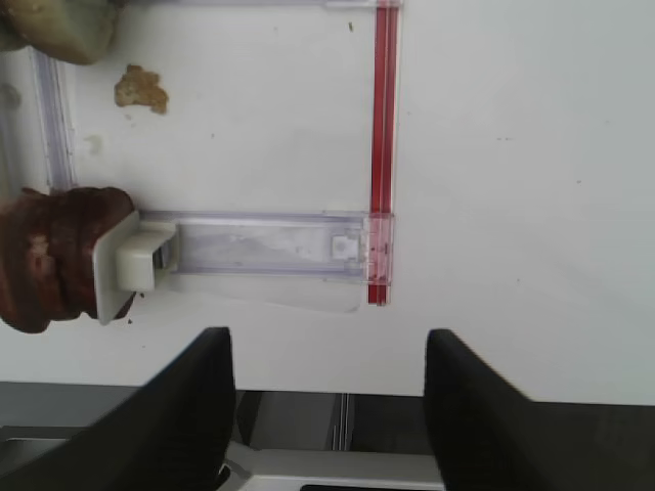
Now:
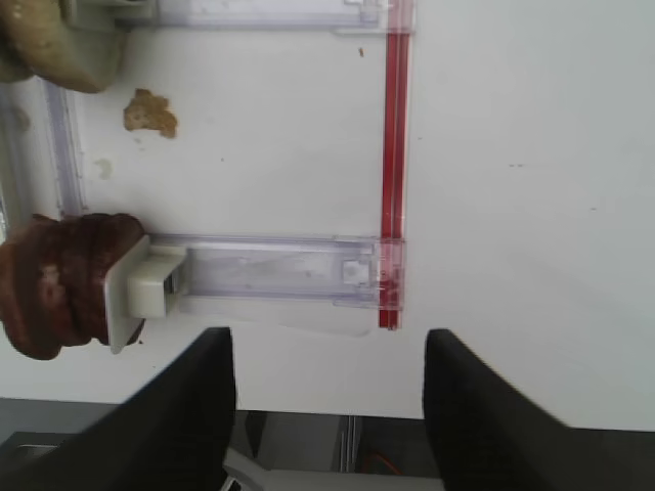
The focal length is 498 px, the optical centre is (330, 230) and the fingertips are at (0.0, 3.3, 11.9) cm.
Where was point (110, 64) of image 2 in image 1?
[101, 38]
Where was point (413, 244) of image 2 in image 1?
[402, 219]
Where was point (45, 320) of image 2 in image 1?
[33, 292]
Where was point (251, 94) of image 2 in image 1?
[241, 69]
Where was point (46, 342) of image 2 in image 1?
[34, 314]
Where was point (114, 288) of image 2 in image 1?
[103, 261]
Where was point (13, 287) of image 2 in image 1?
[1, 257]
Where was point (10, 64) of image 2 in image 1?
[3, 33]
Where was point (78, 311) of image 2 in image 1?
[66, 283]
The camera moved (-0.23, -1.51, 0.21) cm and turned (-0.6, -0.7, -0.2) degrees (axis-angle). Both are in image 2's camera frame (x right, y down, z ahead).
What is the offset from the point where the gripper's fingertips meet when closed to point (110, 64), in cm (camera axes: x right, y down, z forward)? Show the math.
Match in image 1: (101, 38)
Lens distortion: small
Without the rotation = (101, 38) rotated by (0.6, 0.7, 0.2) degrees = (108, 32)
Parallax in y = 32 - 64 = -32 px
Pixels from centre = 32 - 230 = -198 px
Depth = (focal length × move down - pixels from centre × move ahead) / parallax = (498 × (-1.51) - (-198) × 0.21) / (-32) = (-751.98 - (-41.58)) / (-32) = -710.4 / (-32) = 22.2 cm
Right of the camera = (x - centre x) × depth / focal length = (110 - 330) × 22.2 / 498 = -9.8 cm
Down from the camera = (y - centre y) × depth / focal length = (64 - 230) × 22.2 / 498 = -7.4 cm
Offset = (right, down, depth) - fingertips = (-9.8, -7.4, 22.2) - (0.0, 3.3, 11.9) = (-9.8, -10.7, 10.3) cm
Between the fingers? no
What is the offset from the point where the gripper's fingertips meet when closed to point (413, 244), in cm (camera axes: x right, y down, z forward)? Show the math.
Match in image 1: (402, 219)
Lens distortion: small
Without the rotation = (402, 219) rotated by (0.6, 0.7, 0.2) degrees = (408, 214)
Parallax in y = 214 - 244 = -30 px
Pixels from centre = 214 - 230 = -16 px
Depth = (focal length × move down - pixels from centre × move ahead) / parallax = (498 × (-1.51) - (-16) × 0.21) / (-30) = (-751.98 - (-3.36)) / (-30) = -748.62 / (-30) = 25.0 cm
Right of the camera = (x - centre x) × depth / focal length = (413 - 330) × 25.0 / 498 = 4.2 cm
Down from the camera = (y - centre y) × depth / focal length = (244 - 230) × 25.0 / 498 = 0.7 cm
Offset = (right, down, depth) - fingertips = (4.2, 0.7, 25.0) - (0.0, 3.3, 11.9) = (4.2, -2.6, 13.1) cm
Between the fingers? no
